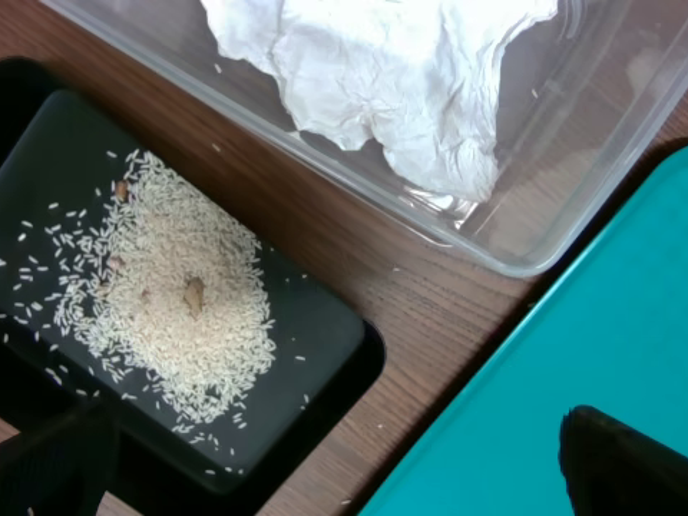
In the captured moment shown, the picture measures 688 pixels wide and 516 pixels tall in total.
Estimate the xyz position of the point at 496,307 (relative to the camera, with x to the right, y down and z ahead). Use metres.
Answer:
(0.100, 0.033, 0.306)

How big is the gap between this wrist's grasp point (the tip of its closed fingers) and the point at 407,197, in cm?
21.1

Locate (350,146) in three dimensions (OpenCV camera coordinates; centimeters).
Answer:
(0.4, -6.6, 27.6)

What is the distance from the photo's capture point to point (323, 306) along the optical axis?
304mm

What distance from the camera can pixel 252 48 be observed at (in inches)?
10.09

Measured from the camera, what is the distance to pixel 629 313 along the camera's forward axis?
305 millimetres

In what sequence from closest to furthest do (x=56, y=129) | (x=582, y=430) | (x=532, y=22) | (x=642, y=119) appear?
(x=582, y=430), (x=642, y=119), (x=532, y=22), (x=56, y=129)

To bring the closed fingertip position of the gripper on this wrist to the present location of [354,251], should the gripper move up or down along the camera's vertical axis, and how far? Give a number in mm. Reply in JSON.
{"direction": "up", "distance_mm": 38}

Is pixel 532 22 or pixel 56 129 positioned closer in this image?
pixel 532 22

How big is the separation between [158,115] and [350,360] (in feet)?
0.648

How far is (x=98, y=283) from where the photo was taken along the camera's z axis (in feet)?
0.984

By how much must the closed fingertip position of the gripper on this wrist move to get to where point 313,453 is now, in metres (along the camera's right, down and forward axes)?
(-0.020, 0.103, 0.229)

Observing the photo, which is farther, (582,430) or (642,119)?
(642,119)

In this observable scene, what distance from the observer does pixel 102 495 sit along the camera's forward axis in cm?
9.1

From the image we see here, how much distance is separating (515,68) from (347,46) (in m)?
0.102

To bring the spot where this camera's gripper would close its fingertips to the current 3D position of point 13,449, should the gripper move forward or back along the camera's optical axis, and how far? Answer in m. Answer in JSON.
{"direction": "back", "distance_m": 0.026}

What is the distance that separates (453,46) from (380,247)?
0.125 metres

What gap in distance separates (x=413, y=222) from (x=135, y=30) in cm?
20.4

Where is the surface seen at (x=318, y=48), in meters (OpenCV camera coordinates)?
(-0.014, -0.119, 0.265)

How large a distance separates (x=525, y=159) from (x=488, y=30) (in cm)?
7.9

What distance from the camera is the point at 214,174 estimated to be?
0.292 meters

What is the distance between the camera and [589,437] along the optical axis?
3.37 inches

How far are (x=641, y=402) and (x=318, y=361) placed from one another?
22.3 centimetres

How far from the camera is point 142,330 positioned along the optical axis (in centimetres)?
30.5

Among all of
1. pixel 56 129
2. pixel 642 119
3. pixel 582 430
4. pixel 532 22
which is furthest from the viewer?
pixel 56 129

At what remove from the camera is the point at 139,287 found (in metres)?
0.300

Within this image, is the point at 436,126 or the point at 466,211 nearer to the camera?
the point at 436,126
